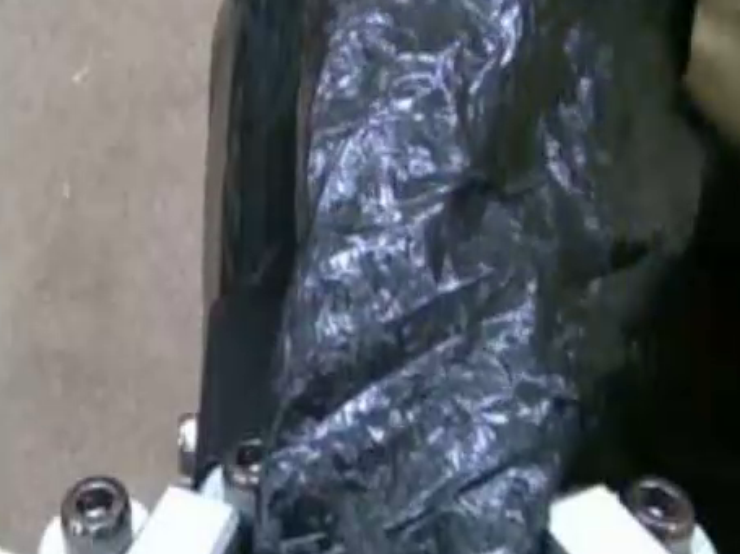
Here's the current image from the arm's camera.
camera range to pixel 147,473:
42 cm
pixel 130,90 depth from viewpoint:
50 cm
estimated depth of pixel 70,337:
45 cm
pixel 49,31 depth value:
52 cm
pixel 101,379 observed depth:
44 cm
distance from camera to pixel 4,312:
45 cm
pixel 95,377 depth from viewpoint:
44 cm
